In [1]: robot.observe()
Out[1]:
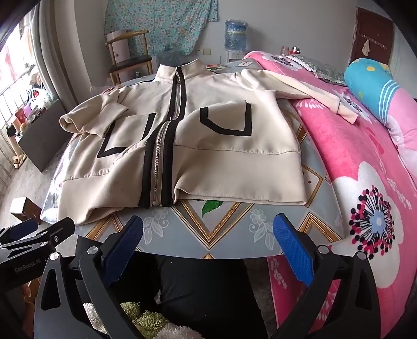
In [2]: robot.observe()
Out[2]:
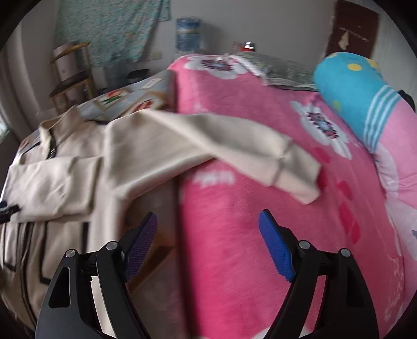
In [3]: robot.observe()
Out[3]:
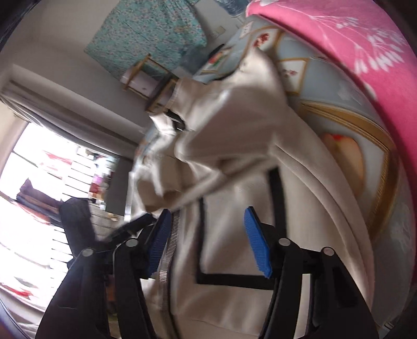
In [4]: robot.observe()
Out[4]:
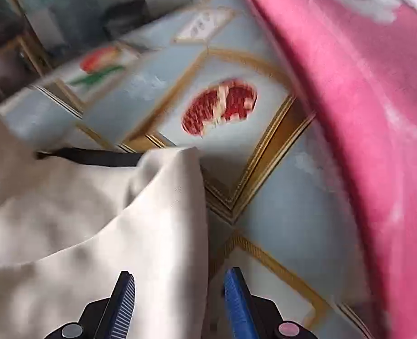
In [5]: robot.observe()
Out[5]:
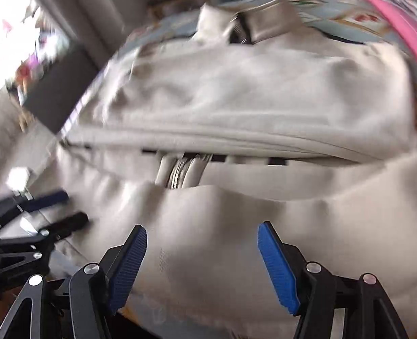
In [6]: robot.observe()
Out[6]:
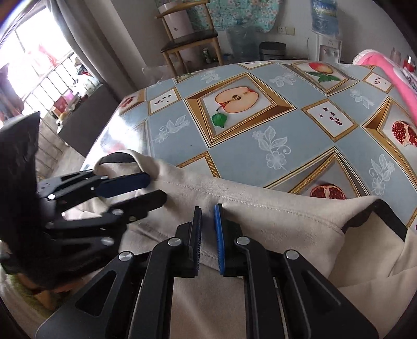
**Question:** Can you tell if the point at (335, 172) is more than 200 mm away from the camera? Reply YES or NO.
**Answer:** NO

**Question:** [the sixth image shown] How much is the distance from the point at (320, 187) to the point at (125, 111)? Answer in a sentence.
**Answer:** The estimated distance from the point at (125, 111) to the point at (320, 187) is 386 mm.

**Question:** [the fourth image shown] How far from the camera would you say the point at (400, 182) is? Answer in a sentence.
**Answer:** The point at (400, 182) is at a depth of 160 mm.

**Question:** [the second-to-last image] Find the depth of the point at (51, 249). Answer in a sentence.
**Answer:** Looking through the camera, the point at (51, 249) is about 140 mm away.

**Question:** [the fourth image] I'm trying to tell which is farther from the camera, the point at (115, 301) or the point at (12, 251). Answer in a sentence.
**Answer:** Depth comparison of the point at (115, 301) and the point at (12, 251): the farther is the point at (12, 251).

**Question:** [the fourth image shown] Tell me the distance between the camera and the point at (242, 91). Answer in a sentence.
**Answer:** The distance from the camera to the point at (242, 91) is 224 mm.

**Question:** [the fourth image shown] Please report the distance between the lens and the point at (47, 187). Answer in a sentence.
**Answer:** The distance between the lens and the point at (47, 187) is 218 mm.

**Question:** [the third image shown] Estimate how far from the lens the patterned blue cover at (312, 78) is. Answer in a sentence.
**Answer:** Relative to the camera, the patterned blue cover at (312, 78) sits at a depth of 138 mm.

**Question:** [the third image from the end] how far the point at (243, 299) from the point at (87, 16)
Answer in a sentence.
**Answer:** A string stretched from the point at (243, 299) to the point at (87, 16) would measure 1640 mm.

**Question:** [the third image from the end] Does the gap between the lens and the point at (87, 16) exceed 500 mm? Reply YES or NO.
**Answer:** YES

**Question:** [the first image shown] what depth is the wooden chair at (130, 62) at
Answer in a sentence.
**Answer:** The camera is separated from the wooden chair at (130, 62) by 1085 mm.

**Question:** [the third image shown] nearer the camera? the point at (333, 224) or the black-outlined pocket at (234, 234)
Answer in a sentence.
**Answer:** Of the point at (333, 224) and the black-outlined pocket at (234, 234), nearest the camera position is the point at (333, 224).

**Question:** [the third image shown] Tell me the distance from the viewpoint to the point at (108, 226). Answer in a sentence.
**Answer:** In camera coordinates, the point at (108, 226) has a depth of 2071 mm.

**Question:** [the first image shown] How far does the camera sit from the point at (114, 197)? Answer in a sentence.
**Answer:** From the lens, the point at (114, 197) is about 191 mm away.

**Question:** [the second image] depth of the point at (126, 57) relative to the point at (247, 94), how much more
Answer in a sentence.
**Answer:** With the point at (247, 94) set to zero depth, the point at (126, 57) sits at 858 mm.

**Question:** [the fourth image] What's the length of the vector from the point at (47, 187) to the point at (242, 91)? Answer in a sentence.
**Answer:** The estimated distance from the point at (242, 91) to the point at (47, 187) is 187 mm.

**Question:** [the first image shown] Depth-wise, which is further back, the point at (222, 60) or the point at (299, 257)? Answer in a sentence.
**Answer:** Of the point at (222, 60) and the point at (299, 257), the more remote from the camera is the point at (222, 60).

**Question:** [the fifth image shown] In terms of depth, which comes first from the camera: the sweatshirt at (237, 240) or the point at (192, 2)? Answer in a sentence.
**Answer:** Weighing the sweatshirt at (237, 240) against the point at (192, 2) for camera distance, the nearer is the sweatshirt at (237, 240).

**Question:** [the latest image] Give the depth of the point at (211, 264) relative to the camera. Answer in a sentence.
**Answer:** The distance between the lens and the point at (211, 264) is 104 mm.

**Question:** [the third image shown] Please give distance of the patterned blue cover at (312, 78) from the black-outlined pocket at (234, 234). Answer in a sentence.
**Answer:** The patterned blue cover at (312, 78) and the black-outlined pocket at (234, 234) are 212 mm apart.

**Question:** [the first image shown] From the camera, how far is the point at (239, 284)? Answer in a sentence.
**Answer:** Along the camera's viewing axis, the point at (239, 284) is 214 mm out.

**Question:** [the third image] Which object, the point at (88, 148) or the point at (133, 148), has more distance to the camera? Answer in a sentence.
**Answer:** Of the point at (88, 148) and the point at (133, 148), the one sitting further away is the point at (133, 148).

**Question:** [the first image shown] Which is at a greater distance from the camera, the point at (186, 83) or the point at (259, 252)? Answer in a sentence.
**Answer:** Out of the point at (186, 83) and the point at (259, 252), the one further from the camera is the point at (186, 83).

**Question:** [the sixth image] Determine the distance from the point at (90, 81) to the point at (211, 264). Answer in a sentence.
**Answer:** The distance from the point at (90, 81) to the point at (211, 264) is 1480 mm.

